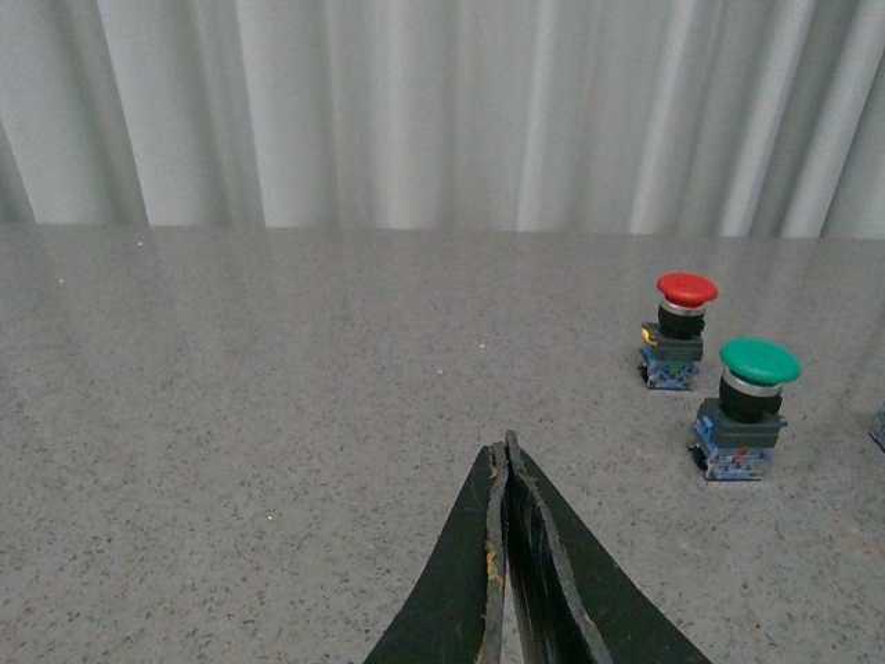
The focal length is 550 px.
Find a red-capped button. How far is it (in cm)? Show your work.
Position in the image: (686, 289)
Endpoints: (661, 290), (716, 290)
Apparent span = 716 - 661 = 55 px
Physical span: about 3.5 cm
Depth = focal length * physical span / apparent span = 550 * 3.5 / 55 = 35.0 cm
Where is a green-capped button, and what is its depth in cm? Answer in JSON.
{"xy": [757, 360], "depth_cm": 28.5}
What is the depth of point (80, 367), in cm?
40.5
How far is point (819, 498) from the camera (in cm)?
30.0
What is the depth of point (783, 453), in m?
0.332
